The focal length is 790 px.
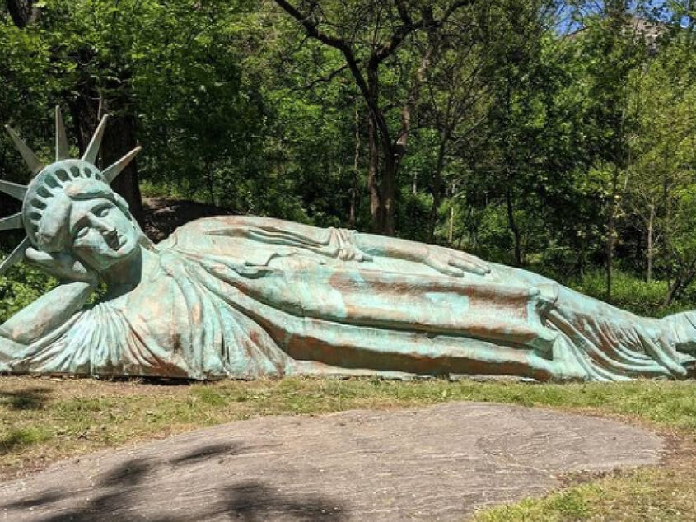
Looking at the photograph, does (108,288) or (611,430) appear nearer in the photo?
(611,430)

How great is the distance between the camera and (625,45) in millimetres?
12900

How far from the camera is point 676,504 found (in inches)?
134

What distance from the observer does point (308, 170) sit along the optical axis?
18749 millimetres

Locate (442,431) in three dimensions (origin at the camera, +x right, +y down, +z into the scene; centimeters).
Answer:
(55, 99, 459)

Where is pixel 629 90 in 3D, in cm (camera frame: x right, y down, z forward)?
(469, -283, 1310)

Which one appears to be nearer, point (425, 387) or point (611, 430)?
point (611, 430)

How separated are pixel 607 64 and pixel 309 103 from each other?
700 cm

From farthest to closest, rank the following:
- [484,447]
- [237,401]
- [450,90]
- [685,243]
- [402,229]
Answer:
[402,229] → [685,243] → [450,90] → [237,401] → [484,447]

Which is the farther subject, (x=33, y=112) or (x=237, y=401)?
(x=33, y=112)

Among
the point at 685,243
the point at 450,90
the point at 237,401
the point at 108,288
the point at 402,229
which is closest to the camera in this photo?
the point at 237,401

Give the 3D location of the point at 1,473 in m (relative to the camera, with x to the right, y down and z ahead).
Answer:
(-1.89, 1.16, 4.34)

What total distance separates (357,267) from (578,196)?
38.4 feet

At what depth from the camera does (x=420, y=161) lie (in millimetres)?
20554

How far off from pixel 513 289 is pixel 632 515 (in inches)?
138

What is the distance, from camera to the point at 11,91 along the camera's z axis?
13642mm

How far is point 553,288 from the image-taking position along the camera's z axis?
269 inches

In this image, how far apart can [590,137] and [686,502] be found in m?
13.3

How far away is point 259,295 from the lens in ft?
21.2

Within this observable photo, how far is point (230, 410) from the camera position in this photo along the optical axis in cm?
540

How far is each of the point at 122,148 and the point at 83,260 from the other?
603 cm

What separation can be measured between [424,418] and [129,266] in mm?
2950

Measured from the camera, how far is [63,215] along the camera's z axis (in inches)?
245
